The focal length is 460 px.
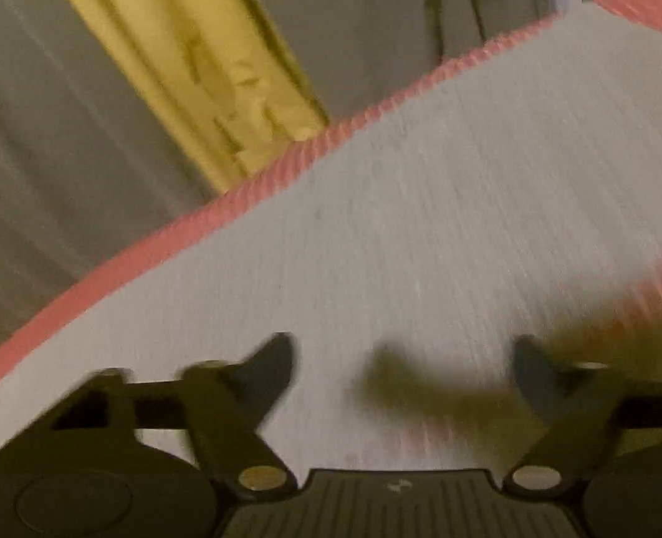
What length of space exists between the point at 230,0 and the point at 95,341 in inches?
29.82

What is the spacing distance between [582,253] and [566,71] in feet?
0.513

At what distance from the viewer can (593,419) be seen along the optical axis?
0.066m

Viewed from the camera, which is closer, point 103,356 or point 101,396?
point 101,396

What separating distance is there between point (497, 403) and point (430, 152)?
6.96 inches

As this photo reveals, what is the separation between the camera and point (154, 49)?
33.08 inches

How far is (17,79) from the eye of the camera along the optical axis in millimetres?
777

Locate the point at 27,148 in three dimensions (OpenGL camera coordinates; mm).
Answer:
(-746, 263, -904)

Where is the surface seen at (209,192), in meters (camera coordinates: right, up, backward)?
(-0.320, 0.191, -1.159)

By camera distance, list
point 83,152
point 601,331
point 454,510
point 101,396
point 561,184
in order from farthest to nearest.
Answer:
1. point 83,152
2. point 561,184
3. point 601,331
4. point 101,396
5. point 454,510

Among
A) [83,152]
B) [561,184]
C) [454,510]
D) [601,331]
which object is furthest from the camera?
[83,152]

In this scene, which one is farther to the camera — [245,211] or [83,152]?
[83,152]

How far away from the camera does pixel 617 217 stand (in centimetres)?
19.9

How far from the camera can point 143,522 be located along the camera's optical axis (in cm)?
4.9

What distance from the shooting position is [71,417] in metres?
0.076

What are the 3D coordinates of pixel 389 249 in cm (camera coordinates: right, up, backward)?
(3.4, 1.1, -26.9)

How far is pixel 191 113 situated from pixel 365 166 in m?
0.788

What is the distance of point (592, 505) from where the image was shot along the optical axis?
4.7 centimetres

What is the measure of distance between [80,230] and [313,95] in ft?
2.378

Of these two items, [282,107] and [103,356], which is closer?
[103,356]

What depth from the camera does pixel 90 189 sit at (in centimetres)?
104.5

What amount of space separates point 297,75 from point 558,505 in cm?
106.8

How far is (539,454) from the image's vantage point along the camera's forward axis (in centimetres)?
6.0
